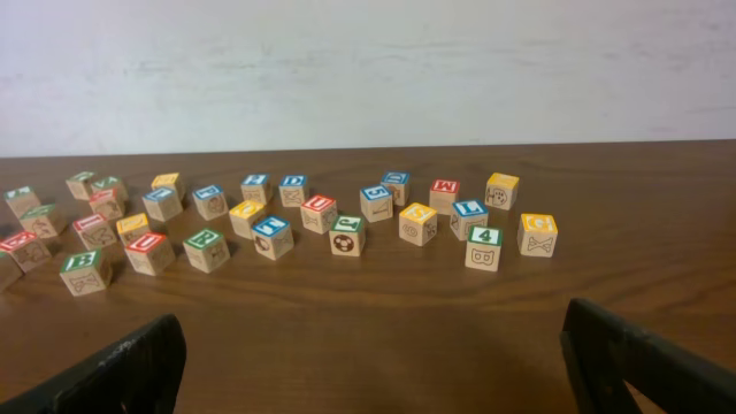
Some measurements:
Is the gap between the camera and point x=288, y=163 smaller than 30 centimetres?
nope
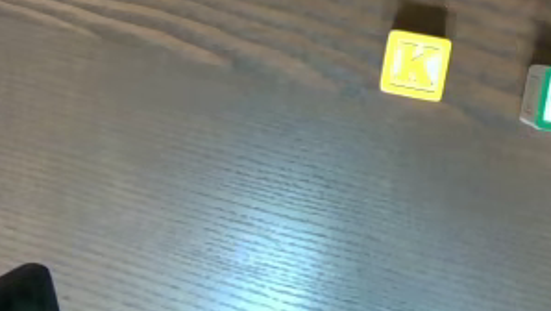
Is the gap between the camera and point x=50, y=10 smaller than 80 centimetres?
yep
